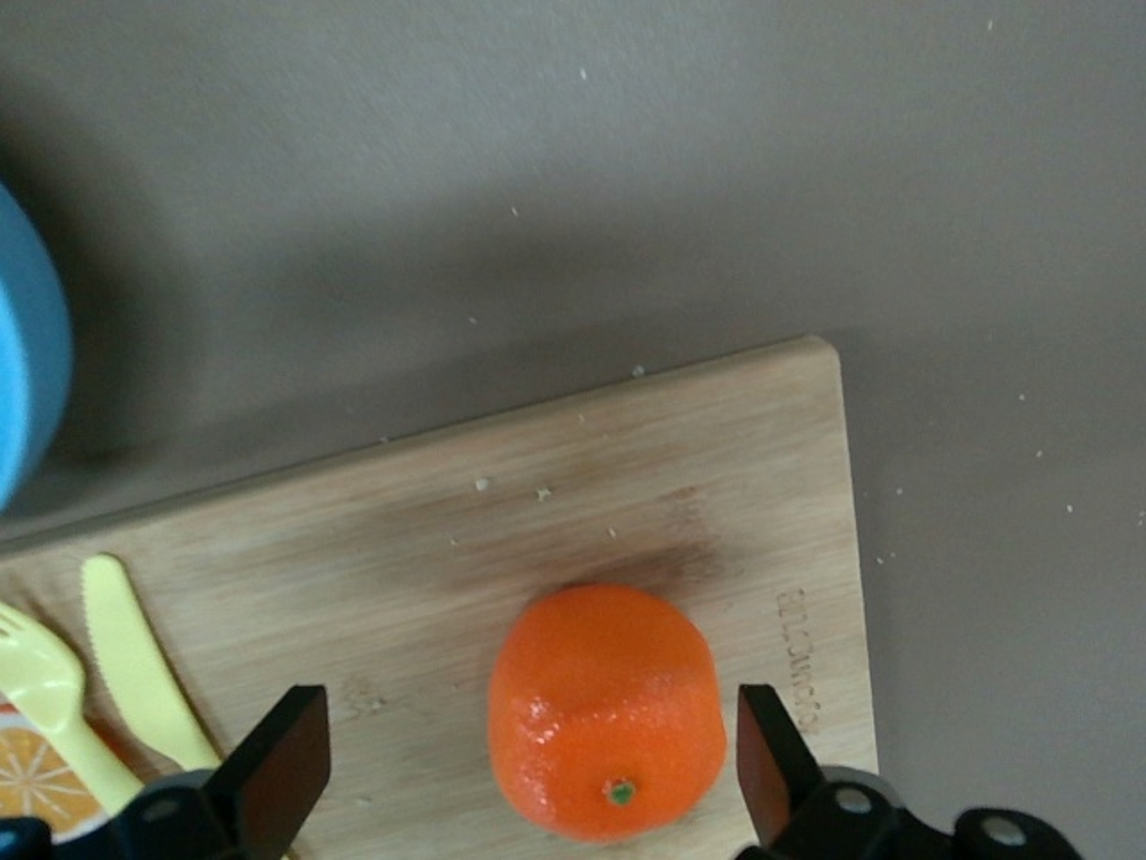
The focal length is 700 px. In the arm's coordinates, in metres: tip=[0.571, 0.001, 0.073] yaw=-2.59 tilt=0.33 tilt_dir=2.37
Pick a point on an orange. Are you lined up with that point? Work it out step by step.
Orange: pixel (606, 724)
Spot straight below the gripper: (529, 553)
Offset right in the picture ~ 0.018 m
Offset up in the picture ~ -0.020 m
Picture right, in the arm's axes = (cos(yaw), sin(yaw)) = (cos(-2.59), sin(-2.59)) = (-0.852, -0.524)
Picture up, in the arm's axes = (-sin(yaw), cos(yaw)) = (0.524, -0.852)
Move = offset right * picture right + offset up * picture up = 0.018 * (-0.852, -0.524) + (-0.020) * (0.524, -0.852) = (-0.026, 0.008) m
Target = tip + move = (0.571, 0.001) + (-0.026, 0.008) = (0.545, 0.009) m
Distance to move = sqrt((-0.026)**2 + 0.008**2) = 0.027 m
Lined up (within 0.02 m)? 0.027 >= 0.02, so no
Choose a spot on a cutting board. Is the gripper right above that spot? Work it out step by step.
Cutting board: pixel (371, 574)
Spot straight below the gripper: (529, 553)
Offset right in the picture ~ -0.050 m
Offset up in the picture ~ -0.003 m
Picture right, in the arm's axes = (cos(yaw), sin(yaw)) = (cos(-2.59), sin(-2.59)) = (-0.852, -0.524)
Picture up, in the arm's axes = (-sin(yaw), cos(yaw)) = (0.524, -0.852)
Move = offset right * picture right + offset up * picture up = -0.050 * (-0.852, -0.524) + (-0.003) * (0.524, -0.852) = (0.041, 0.029) m
Target = tip + move = (0.571, 0.001) + (0.041, 0.029) = (0.612, 0.030) m
Distance to move = sqrt(0.041**2 + 0.029**2) = 0.050 m
Lined up (within 0.02 m)? 0.050 >= 0.02, so no
